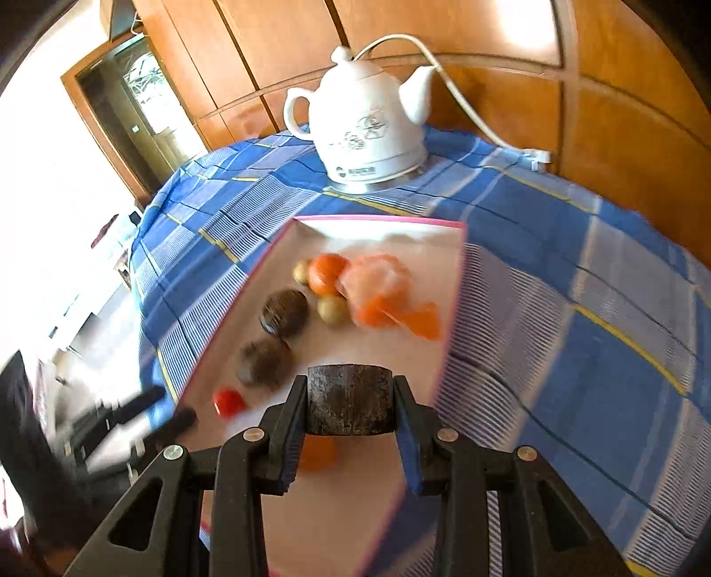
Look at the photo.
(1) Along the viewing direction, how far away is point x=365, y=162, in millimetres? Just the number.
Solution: 301
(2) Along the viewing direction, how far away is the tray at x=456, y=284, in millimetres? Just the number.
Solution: 183
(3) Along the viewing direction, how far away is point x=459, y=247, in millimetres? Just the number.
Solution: 220
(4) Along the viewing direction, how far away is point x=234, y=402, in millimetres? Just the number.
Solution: 191
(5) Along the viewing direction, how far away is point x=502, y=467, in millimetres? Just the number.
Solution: 64
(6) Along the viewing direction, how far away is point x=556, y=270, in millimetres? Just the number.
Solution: 195
